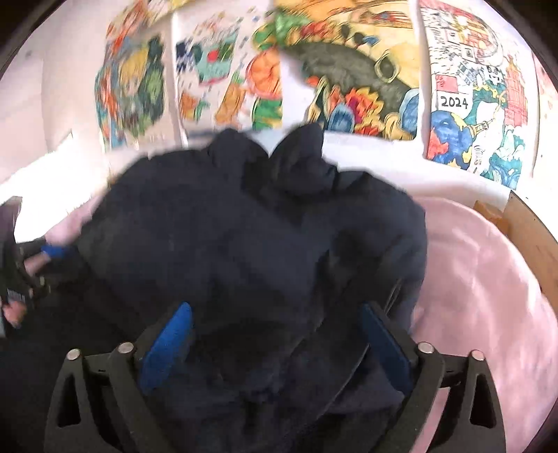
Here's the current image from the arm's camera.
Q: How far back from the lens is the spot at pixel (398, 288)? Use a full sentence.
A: From the viewpoint of this photo, the spot at pixel (398, 288) is 5.9 inches away.
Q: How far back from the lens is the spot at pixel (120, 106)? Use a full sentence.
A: From the viewpoint of this photo, the spot at pixel (120, 106) is 18.5 inches away.
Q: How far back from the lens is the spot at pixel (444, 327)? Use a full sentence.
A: From the viewpoint of this photo, the spot at pixel (444, 327) is 5.3 inches away.
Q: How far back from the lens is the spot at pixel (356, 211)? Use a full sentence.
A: From the viewpoint of this photo, the spot at pixel (356, 211) is 8.3 inches away.
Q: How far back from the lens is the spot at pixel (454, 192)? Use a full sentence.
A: From the viewpoint of this photo, the spot at pixel (454, 192) is 12.1 inches away.
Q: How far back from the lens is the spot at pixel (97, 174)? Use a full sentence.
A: From the viewpoint of this photo, the spot at pixel (97, 174) is 29.3 inches away.
